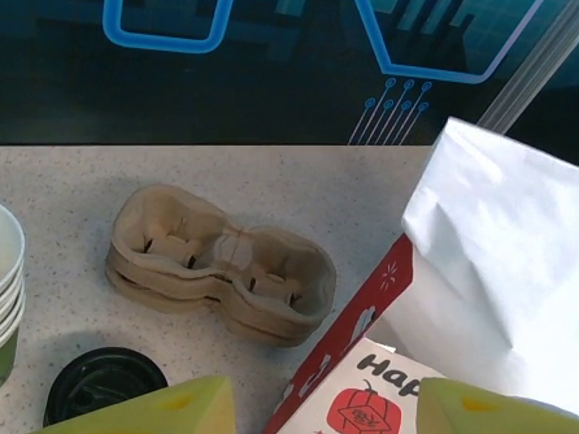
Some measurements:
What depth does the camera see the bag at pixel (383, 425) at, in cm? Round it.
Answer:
The z-distance from the camera to the bag at pixel (383, 425) is 30 cm.
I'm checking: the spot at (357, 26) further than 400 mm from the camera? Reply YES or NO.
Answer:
YES.
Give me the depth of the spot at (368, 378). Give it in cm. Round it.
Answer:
Seen from the camera, the spot at (368, 378) lies at a depth of 28 cm.
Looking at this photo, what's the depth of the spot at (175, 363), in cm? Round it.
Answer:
Relative to the camera, the spot at (175, 363) sits at a depth of 49 cm.
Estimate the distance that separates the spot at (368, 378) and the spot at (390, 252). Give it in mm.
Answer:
The direct distance between the spot at (368, 378) and the spot at (390, 252) works out to 105 mm.
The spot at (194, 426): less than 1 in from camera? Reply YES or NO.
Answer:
NO.
